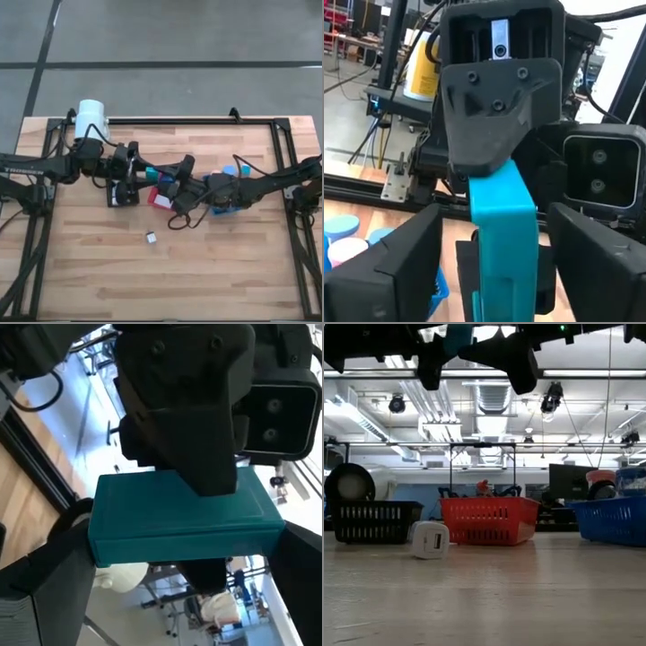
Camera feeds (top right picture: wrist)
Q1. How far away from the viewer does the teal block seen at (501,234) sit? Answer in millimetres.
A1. Roughly 82 mm.

